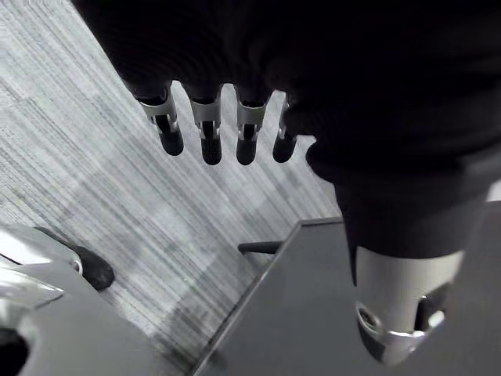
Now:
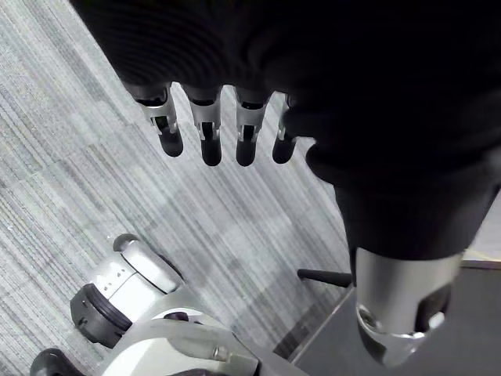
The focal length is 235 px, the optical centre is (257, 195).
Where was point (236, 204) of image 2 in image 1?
[166, 185]
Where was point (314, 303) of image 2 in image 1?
[257, 275]
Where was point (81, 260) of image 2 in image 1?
out of view
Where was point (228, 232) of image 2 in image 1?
[161, 214]
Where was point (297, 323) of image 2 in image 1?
[242, 296]
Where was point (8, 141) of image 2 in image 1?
out of view
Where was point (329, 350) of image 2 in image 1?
[256, 311]
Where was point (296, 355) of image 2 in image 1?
[229, 322]
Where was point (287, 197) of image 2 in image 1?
[223, 173]
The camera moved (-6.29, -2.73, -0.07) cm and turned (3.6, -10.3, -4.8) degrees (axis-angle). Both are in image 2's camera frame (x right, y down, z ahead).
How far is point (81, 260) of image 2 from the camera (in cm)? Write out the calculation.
Same point in image 1: out of view, so can't triangulate
Estimated depth ≈ 50.7 cm
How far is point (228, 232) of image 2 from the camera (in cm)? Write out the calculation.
Same point in image 1: (161, 214)
Lens distortion: small
Without the rotation = (161, 214) rotated by (-3.6, 10.3, 4.8) degrees = (205, 222)
Shift in x = 205 − 228 = -23 px
Pixels from centre = 205 − 257 = -52 px
Depth = (focal length × move right − pixels from centre × move ahead) / shift = (235 × (-6.29) − (-52) × (-0.07)) / (-23) = (-1478.15 − 3.64) / (-23) = -1481.79 / (-23) = 64.4 cm
